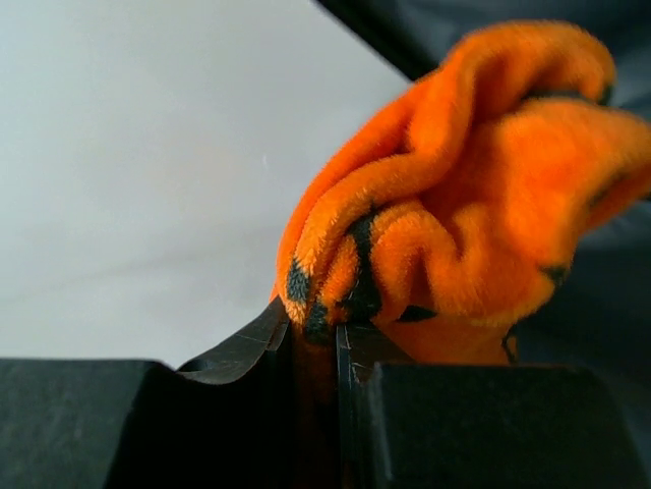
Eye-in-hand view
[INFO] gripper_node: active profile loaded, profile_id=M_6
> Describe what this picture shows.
A dark two-fingered gripper holds a bunched-up orange cloth with dark markings, with a pale surface on the left and dark material on the right.
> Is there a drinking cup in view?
No, there isn't.
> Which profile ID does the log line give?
M_6
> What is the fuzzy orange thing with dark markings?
It is a soft, crumpled piece of cloth.
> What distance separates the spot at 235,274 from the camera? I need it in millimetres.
574 millimetres
